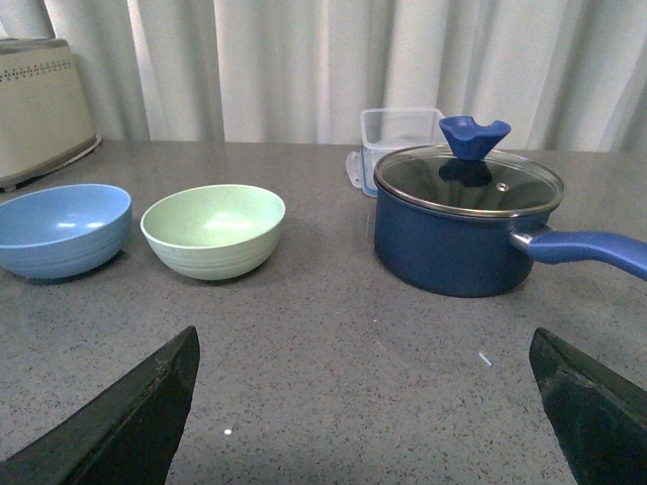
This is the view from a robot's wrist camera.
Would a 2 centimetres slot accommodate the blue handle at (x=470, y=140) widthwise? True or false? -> false
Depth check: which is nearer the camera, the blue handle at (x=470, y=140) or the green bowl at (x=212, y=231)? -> the blue handle
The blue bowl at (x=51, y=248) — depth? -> ~33.8 centimetres
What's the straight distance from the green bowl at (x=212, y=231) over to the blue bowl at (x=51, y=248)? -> ~15.0 centimetres
